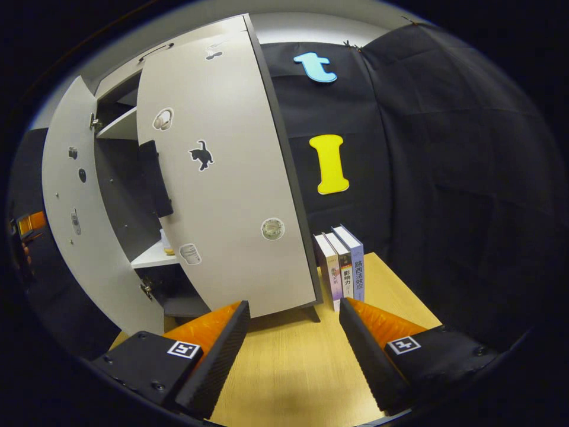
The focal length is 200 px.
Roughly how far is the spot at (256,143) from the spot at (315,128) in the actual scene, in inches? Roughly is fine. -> about 22 inches
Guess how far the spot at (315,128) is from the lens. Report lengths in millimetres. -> about 747 millimetres
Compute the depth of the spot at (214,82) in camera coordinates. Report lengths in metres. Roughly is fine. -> about 0.25 metres
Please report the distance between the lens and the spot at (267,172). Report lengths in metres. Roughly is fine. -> about 0.32 metres
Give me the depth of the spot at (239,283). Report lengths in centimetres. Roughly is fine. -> about 38 centimetres
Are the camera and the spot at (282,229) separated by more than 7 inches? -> yes
